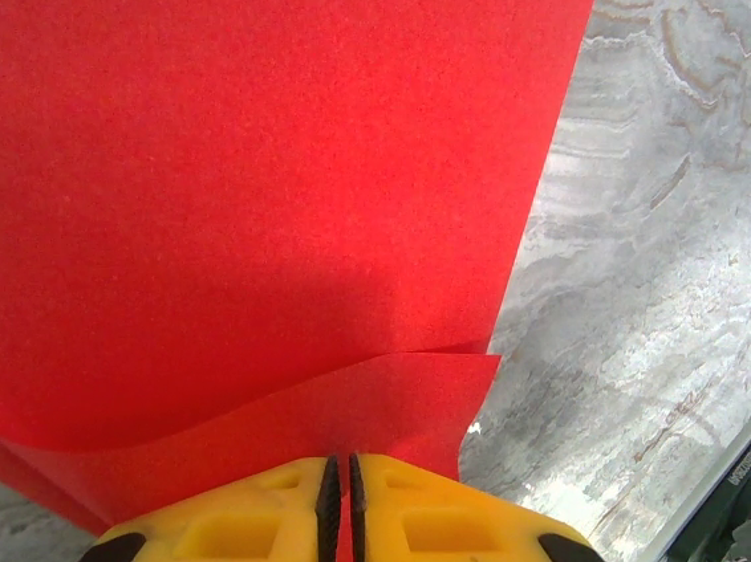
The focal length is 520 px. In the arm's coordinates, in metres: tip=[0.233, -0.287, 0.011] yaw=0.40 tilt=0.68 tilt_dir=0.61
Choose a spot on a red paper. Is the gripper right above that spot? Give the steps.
Red paper: at (218, 190)
Going straight down, the gripper lands at: (332, 476)
Gap right in the picture ≈ -0.019 m
Gap up in the picture ≈ 0.053 m
Picture right, in the arm's axes = (cos(yaw), sin(yaw)) = (cos(0.40), sin(0.40)) = (0.921, 0.389)
Picture up, in the arm's axes = (-sin(yaw), cos(yaw)) = (-0.389, 0.921)
Move = gap right × picture right + gap up × picture up = -0.019 × (0.921, 0.389) + 0.053 × (-0.389, 0.921) = (-0.038, 0.041) m
Target = tip + move = (0.233, -0.287) + (-0.038, 0.041) = (0.195, -0.246) m
Distance to move = √((-0.038)² + 0.041²) = 0.056 m
Lined up (within 0.02 m)? 0.056 ≥ 0.02, so no
